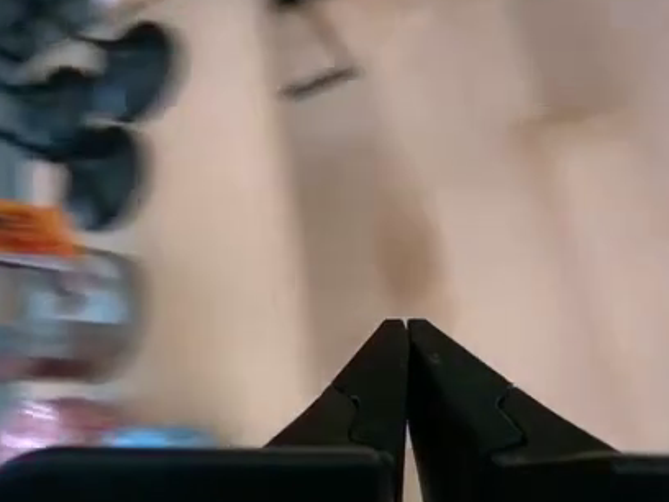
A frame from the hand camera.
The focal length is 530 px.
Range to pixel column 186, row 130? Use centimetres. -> about 31.1 cm
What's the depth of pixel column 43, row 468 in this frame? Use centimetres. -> about 3.6 cm
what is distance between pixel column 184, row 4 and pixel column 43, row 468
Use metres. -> about 0.355 m
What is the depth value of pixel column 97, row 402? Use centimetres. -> about 29.2 cm
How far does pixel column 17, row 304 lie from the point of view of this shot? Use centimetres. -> about 24.2 cm
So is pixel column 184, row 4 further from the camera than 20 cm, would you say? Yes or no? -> yes
